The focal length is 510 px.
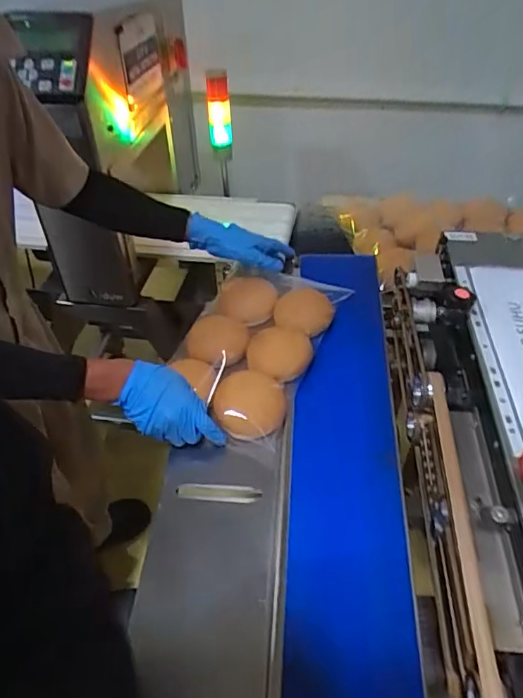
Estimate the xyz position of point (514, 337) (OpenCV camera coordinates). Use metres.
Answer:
(0.303, -0.014, 0.616)

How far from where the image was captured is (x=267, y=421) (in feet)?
2.226

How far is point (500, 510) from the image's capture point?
472 mm

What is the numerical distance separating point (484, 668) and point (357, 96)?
1.453 m

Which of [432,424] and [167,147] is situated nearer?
[432,424]

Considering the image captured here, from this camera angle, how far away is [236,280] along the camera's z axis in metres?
0.865

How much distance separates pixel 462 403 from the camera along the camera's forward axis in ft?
2.012

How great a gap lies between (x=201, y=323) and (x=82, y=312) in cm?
50.1

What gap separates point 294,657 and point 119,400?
386 millimetres

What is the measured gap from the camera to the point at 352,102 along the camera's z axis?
1.524 meters

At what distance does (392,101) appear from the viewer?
1.539m

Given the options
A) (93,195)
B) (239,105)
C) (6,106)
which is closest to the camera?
(6,106)

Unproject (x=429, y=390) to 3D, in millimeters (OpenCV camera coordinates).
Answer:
(207, 51, 633)

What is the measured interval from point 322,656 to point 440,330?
1.444ft

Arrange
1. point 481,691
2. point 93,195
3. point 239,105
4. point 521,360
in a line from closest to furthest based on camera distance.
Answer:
point 481,691 < point 521,360 < point 93,195 < point 239,105

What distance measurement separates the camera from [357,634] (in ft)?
2.062

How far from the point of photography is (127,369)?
628 mm

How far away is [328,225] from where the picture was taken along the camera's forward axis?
1192 millimetres

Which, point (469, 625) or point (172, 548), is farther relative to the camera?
point (172, 548)

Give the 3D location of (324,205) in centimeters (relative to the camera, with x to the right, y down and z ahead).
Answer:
(14.3, -32.6, 117.1)

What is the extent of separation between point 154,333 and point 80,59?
1.974ft

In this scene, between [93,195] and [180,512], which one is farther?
[93,195]

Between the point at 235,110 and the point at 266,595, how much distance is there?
1.367m
